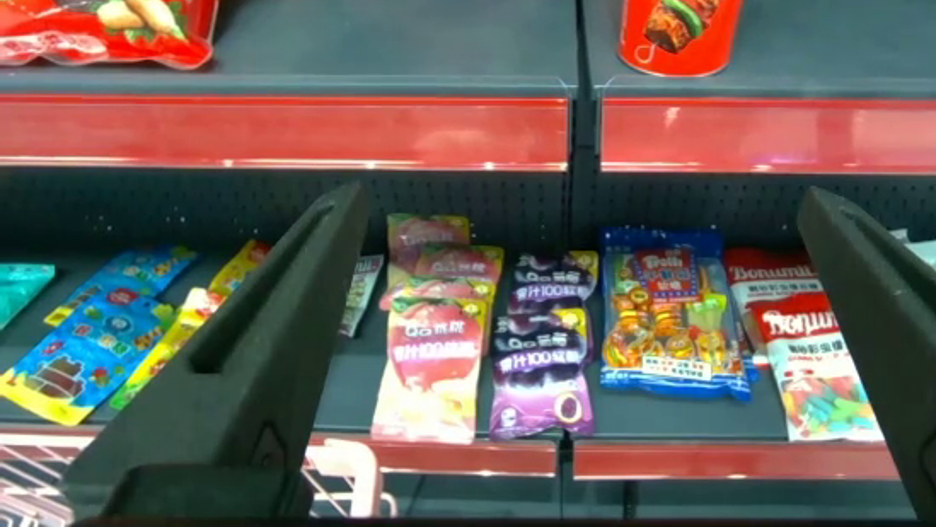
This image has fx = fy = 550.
width of the snack packets in scene (centimeters) = 9.9
